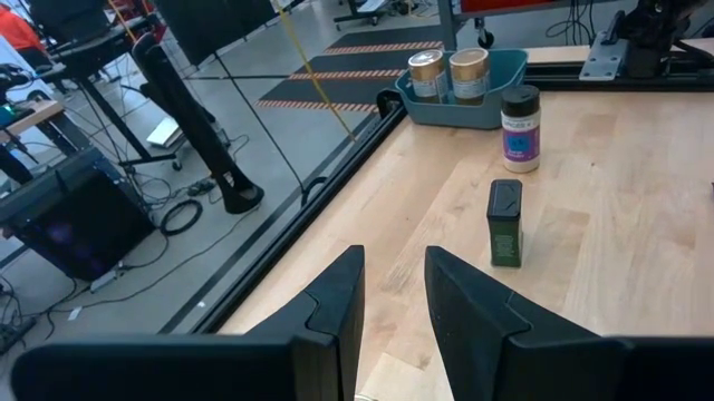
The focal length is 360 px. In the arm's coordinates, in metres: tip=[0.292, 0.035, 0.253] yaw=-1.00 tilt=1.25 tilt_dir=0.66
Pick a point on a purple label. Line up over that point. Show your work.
Purple label: at (521, 143)
Where the gripper would land: below the picture
Error right in the picture ≈ 0.154 m
Error up in the picture ≈ 0.340 m
Picture right, in the arm's axes = (cos(yaw), sin(yaw)) = (cos(-1.00), sin(-1.00)) = (0.540, -0.841)
Picture up, in the arm's axes = (-sin(yaw), cos(yaw)) = (0.841, 0.540)
Move = error right × picture right + error up × picture up = 0.154 × (0.540, -0.841) + 0.340 × (0.841, 0.540) = (0.369, 0.054) m
Target = tip + move = (0.292, 0.035) + (0.369, 0.054) = (0.661, 0.089) m
Length of the move = √(0.369² + 0.054²) = 0.373 m
Lined up before the move (within 0.02 m)? 0.373 ≥ 0.02, so no
